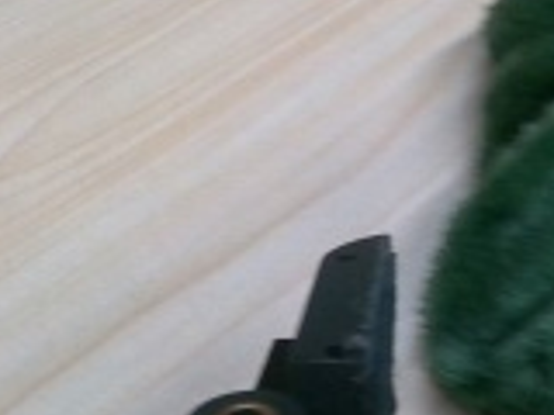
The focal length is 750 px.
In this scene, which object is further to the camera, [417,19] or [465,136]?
[417,19]

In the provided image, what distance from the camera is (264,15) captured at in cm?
21.1

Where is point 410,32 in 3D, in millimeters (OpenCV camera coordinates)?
(37, -47, 204)

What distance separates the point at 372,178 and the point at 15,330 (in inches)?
3.23

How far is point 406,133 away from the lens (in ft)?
0.604

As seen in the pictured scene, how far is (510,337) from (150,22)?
5.11 inches

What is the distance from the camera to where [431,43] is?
0.201 m

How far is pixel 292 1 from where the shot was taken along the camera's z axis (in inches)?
8.42

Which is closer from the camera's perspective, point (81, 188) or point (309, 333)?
point (309, 333)

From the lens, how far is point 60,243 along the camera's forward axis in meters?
0.175

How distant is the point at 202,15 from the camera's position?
21.3cm

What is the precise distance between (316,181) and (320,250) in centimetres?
1.9

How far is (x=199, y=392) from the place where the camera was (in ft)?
0.496

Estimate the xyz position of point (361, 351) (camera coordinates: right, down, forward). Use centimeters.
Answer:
(0.9, 1.5, 7.6)

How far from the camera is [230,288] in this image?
0.164 m

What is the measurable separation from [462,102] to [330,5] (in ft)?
0.160

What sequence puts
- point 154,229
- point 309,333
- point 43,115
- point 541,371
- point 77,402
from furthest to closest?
point 43,115, point 154,229, point 77,402, point 541,371, point 309,333

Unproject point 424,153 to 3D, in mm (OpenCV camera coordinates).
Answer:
(36, -13, 180)

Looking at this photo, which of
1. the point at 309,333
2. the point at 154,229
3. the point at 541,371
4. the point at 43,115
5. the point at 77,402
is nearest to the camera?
the point at 309,333

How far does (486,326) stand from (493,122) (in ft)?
0.172

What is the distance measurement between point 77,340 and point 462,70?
0.372 ft

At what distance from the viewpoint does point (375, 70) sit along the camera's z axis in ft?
0.646
